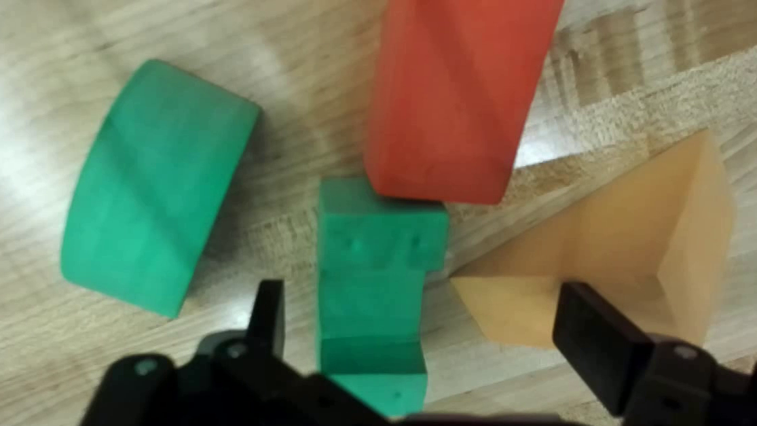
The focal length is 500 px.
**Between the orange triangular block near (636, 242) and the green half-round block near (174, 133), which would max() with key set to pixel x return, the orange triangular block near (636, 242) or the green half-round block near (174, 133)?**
The orange triangular block.

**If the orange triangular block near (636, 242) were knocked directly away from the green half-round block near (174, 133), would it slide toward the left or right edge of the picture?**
Right.

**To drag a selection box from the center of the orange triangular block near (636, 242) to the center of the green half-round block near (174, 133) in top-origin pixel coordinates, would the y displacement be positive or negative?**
Negative.

